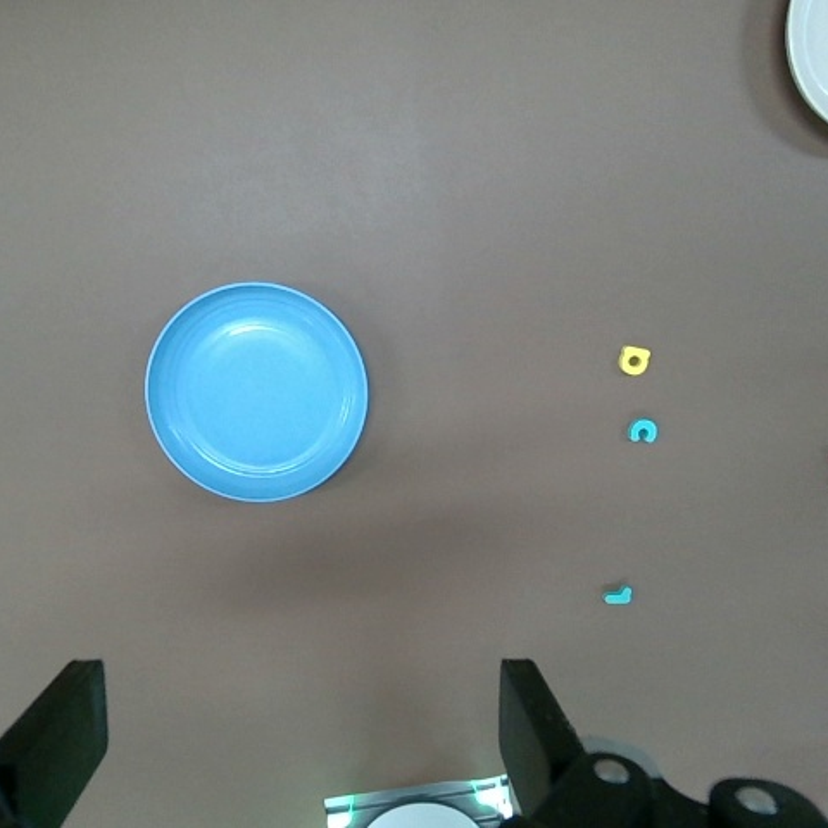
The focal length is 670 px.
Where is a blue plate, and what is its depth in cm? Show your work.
Location: (256, 371)
Opposite edges: (145, 392), (366, 392)
Size in the image = 366 - 145 = 221 px
Real size: about 19.7 cm
Depth = focal length * real size / size in the image = 670 * 19.7 / 221 = 59.7 cm
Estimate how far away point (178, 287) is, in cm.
59.9
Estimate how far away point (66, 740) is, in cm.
12.9
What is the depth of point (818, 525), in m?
0.65
